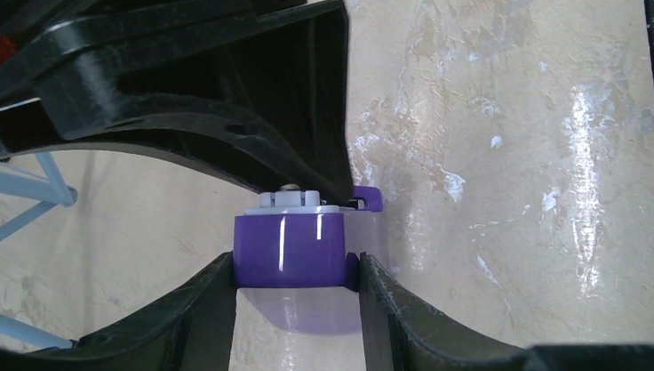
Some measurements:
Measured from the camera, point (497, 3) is 33.3 centimetres away.
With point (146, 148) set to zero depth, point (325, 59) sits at 2.1 centimetres.
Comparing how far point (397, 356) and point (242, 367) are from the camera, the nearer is point (397, 356).
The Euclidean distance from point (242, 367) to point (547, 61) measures 36.0 centimetres.
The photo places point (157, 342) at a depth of 6.9 centimetres.
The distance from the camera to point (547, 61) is 31.0 centimetres.
